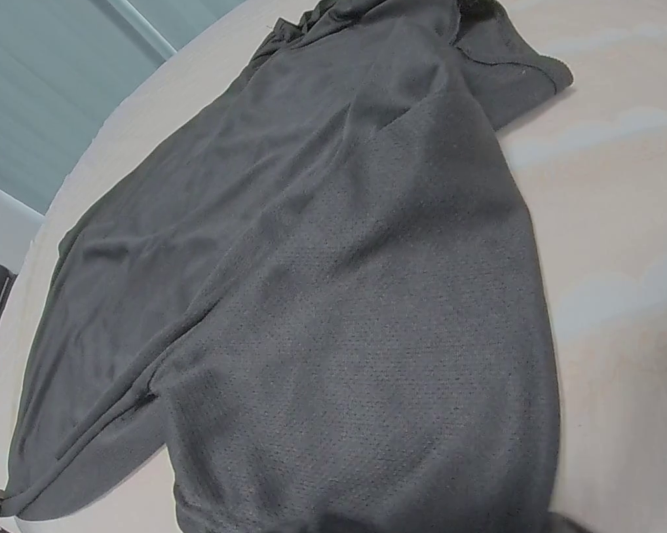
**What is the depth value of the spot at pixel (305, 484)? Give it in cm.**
Somewhere near 9.9 cm.

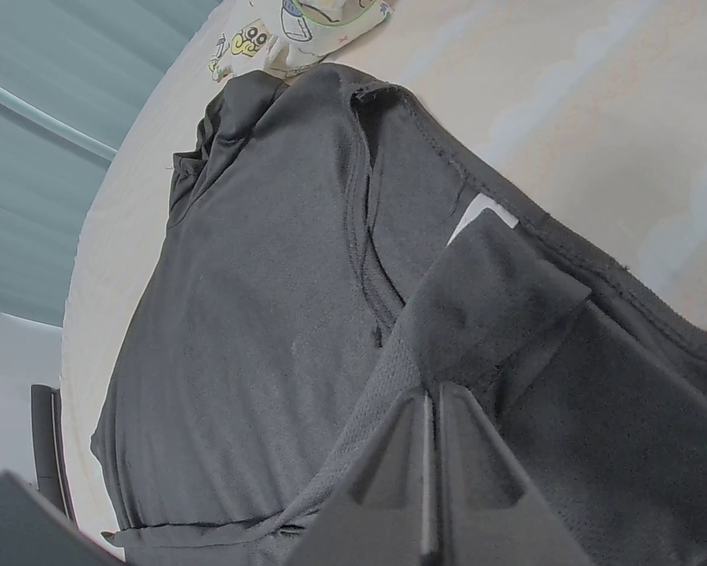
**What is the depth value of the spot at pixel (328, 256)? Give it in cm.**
Somewhere near 14.9 cm.

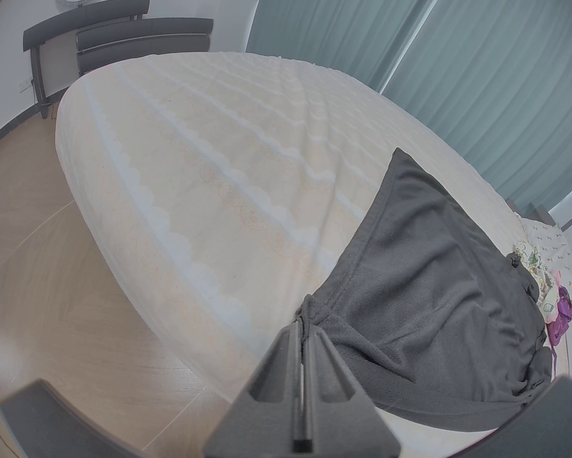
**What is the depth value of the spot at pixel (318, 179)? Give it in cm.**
Somewhere near 19.9 cm.

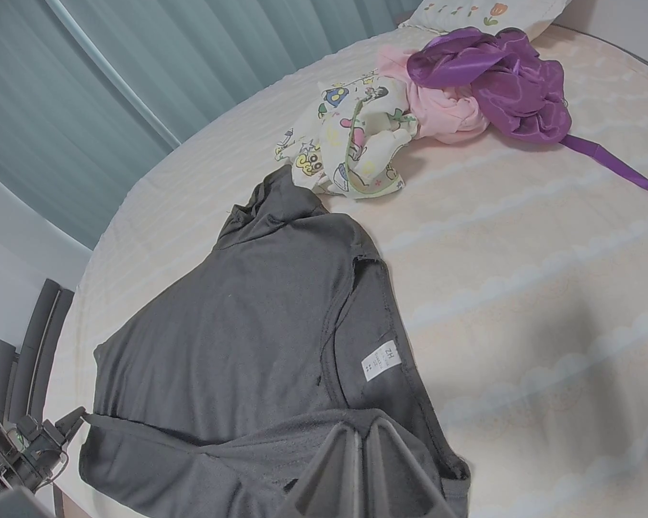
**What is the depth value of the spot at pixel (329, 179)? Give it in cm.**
Somewhere near 26.9 cm.

